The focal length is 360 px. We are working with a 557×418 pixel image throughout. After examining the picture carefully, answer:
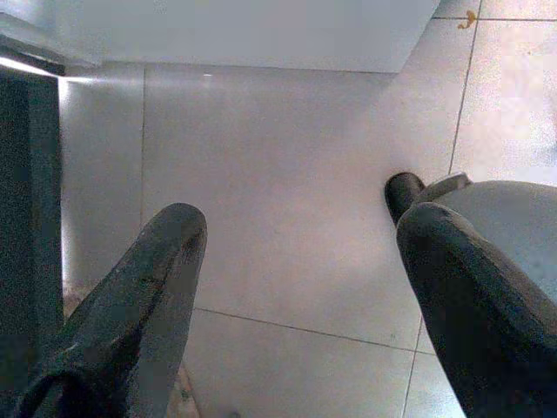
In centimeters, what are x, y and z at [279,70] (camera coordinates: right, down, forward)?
(-0.3, -23.4, 60.4)

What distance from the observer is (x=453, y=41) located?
0.551 metres

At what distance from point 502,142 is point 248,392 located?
64.6 centimetres

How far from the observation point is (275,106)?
61.6 cm

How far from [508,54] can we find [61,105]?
80.9 centimetres

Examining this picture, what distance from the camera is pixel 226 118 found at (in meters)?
0.640

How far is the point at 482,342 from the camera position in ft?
0.222

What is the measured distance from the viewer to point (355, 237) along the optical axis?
0.620 m

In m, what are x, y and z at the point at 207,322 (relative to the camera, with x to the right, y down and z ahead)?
(-0.146, 0.228, 0.703)

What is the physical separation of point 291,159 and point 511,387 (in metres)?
0.574

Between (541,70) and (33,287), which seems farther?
(33,287)

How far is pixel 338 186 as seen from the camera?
0.614 metres

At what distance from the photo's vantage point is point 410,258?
0.326ft

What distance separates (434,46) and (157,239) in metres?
0.608

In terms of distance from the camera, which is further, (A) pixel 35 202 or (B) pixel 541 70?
(A) pixel 35 202

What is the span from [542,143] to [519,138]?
34 millimetres

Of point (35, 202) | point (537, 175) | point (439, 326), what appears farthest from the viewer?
point (35, 202)

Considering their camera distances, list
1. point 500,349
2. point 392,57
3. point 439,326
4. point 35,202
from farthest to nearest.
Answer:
1. point 35,202
2. point 392,57
3. point 439,326
4. point 500,349

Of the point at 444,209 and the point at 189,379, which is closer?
the point at 444,209

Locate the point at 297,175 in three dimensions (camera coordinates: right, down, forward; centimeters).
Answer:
(2.8, -5.7, 62.6)

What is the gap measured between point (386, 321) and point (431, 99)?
0.384 metres

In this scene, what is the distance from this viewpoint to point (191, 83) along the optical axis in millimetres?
646

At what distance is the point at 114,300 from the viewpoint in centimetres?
6.1
